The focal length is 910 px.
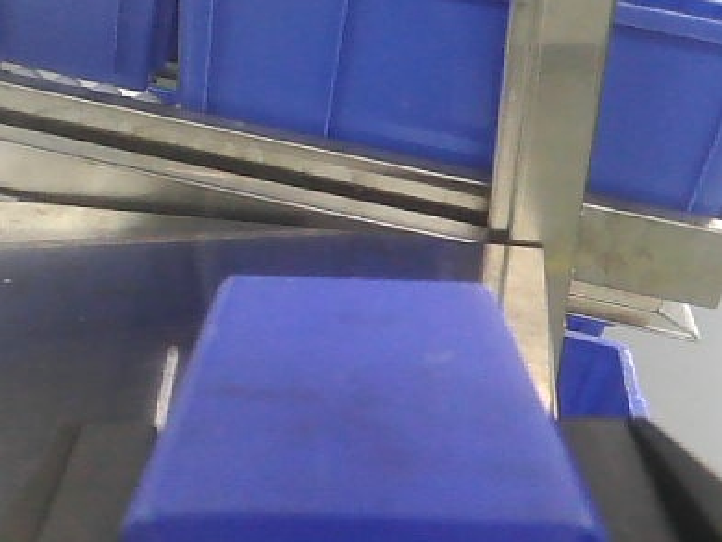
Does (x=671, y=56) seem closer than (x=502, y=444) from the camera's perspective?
No

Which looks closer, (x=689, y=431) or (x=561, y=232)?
(x=561, y=232)

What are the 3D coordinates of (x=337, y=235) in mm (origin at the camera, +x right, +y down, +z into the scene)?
(-17, -26, 672)

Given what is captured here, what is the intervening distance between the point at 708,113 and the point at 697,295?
137 millimetres

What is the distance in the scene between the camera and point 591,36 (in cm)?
58.2

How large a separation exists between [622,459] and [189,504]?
50 mm

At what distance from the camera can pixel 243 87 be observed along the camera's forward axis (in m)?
0.707

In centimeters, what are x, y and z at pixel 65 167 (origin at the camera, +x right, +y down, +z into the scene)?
(-22.1, -7.8, 69.2)

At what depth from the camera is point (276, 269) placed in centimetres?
62.2

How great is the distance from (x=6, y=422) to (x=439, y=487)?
0.442 m

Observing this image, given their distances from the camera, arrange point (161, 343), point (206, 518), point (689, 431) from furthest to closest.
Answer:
point (689, 431), point (161, 343), point (206, 518)

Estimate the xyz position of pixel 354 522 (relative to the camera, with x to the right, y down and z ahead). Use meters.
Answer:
(-0.001, 0.021, 0.078)

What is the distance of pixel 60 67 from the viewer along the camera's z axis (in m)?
0.769

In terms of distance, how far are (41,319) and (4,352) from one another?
38 millimetres

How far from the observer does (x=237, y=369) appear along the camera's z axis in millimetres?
101

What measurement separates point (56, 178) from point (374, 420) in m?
0.652

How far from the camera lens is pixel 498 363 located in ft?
0.332

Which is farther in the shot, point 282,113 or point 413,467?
point 282,113

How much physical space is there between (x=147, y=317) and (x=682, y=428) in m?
1.264

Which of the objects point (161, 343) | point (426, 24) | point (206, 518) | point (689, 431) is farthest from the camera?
point (689, 431)

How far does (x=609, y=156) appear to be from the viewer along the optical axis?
691 mm

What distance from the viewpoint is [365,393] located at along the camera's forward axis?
9.6cm

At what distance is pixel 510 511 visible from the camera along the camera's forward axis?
0.078 m
